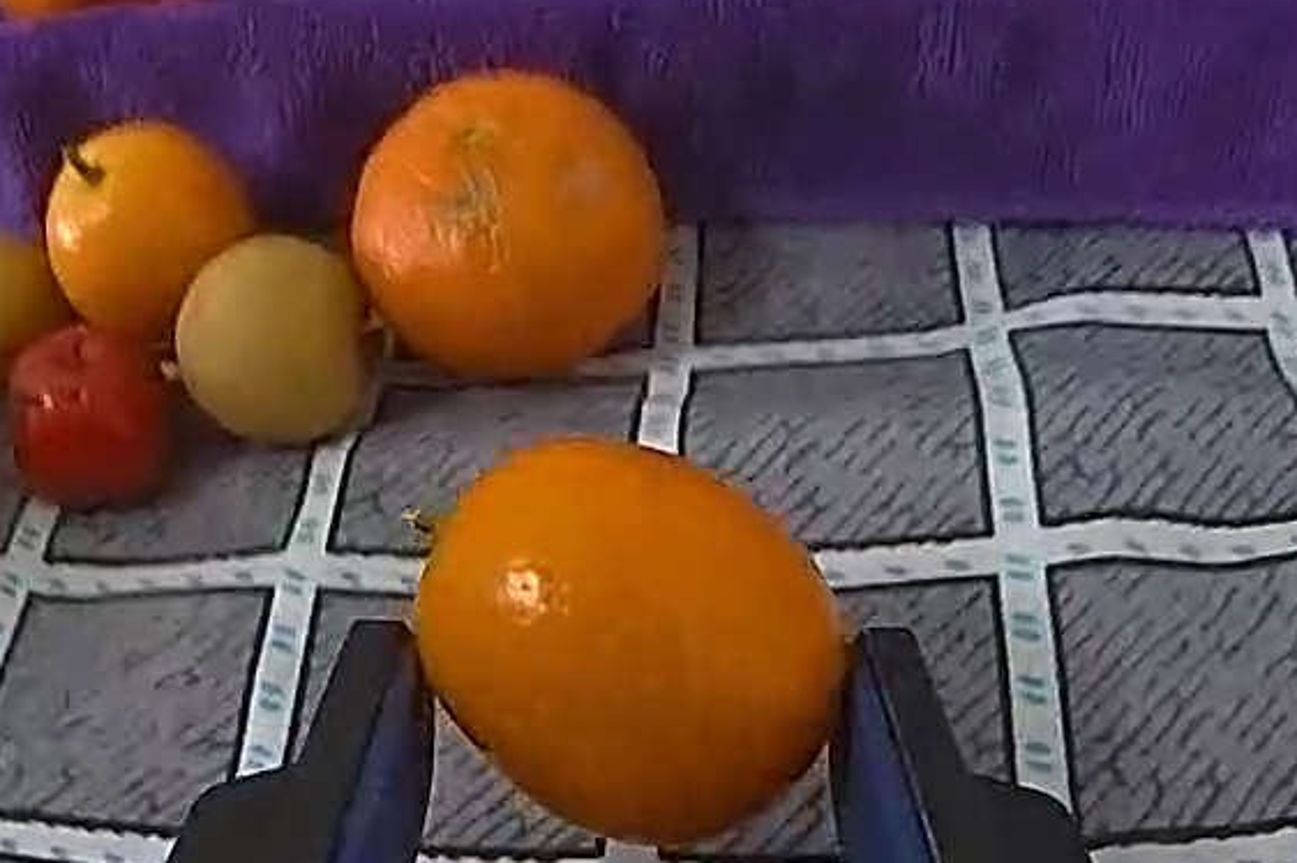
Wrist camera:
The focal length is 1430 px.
- What distance separates the yellow fruit at (278, 331) from the camera (centimetres)? Leave out the unit.
= 17.9
- How far are the yellow fruit at (278, 331) and the orange at (635, 644) from each other (centimetres)? Leave out the unit.
= 9.4
- Let's figure out how wide the orange at (635, 644) is. (in centimetres) Leave out the unit.
= 3.3
- will need to grip the yellow fruit at (278, 331), how wide is it
(in centimetres) Leave out the unit.
= 2.6
